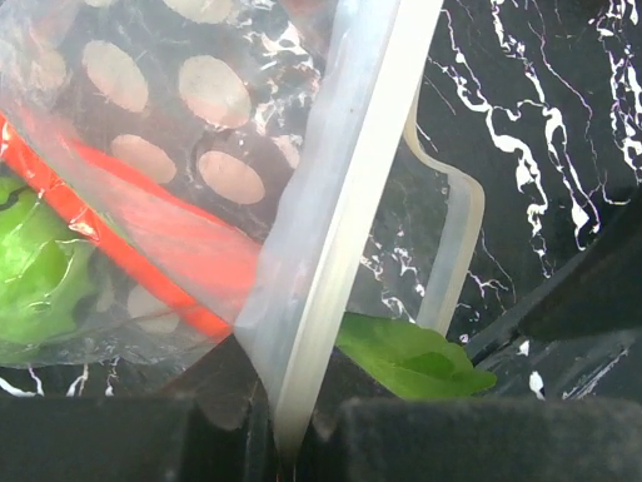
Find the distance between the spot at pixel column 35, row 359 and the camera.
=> 28.0 centimetres.
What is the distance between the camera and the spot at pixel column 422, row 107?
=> 37.2 centimetres.
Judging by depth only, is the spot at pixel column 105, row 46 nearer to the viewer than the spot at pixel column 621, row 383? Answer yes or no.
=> Yes.
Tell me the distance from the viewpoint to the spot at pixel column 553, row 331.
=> 19.2 centimetres.
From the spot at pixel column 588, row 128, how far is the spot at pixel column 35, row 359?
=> 41.6 centimetres.
